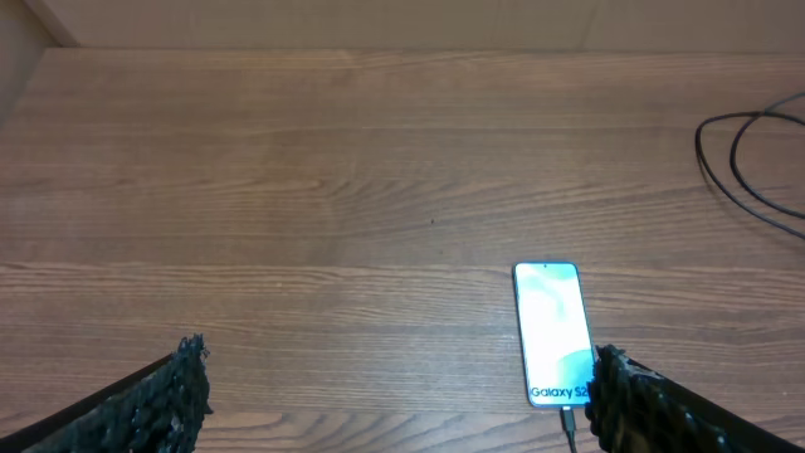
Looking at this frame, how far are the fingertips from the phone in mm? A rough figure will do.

The gap from the gripper tips to the phone is around 403 millimetres.

